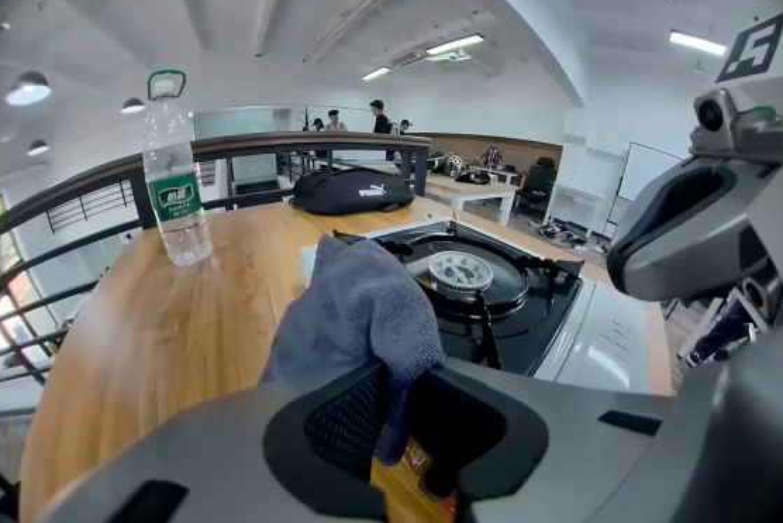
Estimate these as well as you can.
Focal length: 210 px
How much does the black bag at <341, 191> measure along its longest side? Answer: Around 352 millimeters
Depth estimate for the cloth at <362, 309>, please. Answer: Around 104 millimeters
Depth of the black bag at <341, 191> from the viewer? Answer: Around 559 millimeters
